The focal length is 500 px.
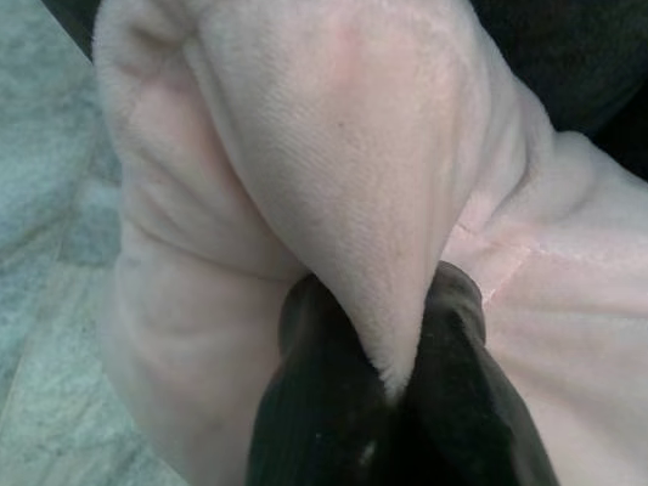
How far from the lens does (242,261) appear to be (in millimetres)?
98

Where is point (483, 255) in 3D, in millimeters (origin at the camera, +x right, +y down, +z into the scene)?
(34, 3, 104)

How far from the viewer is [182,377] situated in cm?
11.5

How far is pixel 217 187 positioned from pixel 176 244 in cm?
2.7

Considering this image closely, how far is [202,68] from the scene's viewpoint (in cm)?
6.7

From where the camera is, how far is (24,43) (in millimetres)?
448

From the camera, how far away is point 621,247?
104 mm

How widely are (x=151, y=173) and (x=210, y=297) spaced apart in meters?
0.031

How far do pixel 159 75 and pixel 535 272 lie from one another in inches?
3.30

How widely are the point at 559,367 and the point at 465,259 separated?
0.031 metres

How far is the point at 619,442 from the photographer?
9.5 cm

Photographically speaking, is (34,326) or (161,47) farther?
(34,326)

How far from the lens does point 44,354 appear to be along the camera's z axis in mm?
366

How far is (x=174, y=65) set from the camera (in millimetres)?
73

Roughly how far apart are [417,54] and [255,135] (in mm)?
23

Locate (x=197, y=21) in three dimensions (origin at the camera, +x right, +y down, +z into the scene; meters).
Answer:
(-0.016, -0.029, 0.064)

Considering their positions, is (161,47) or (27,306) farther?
(27,306)

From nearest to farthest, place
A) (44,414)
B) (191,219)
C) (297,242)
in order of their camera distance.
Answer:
(297,242)
(191,219)
(44,414)

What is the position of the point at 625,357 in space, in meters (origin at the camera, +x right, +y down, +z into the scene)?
(0.065, 0.025, 0.102)

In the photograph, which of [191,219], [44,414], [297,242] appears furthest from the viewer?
[44,414]

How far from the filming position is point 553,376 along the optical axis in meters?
0.100

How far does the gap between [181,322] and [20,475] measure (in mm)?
322

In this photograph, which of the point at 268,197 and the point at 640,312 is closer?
the point at 268,197
